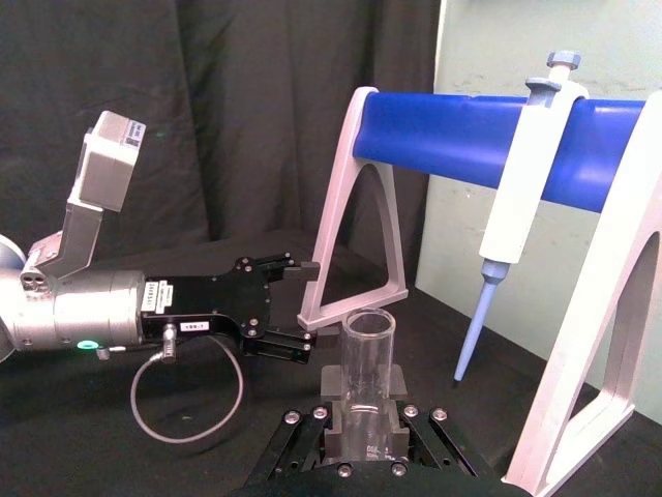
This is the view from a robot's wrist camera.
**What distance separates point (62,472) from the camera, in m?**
0.315

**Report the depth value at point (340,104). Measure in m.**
0.800

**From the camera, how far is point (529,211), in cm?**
26.8

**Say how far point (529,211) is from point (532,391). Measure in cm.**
23.6

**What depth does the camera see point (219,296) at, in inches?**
13.0

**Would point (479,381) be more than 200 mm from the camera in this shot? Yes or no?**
yes

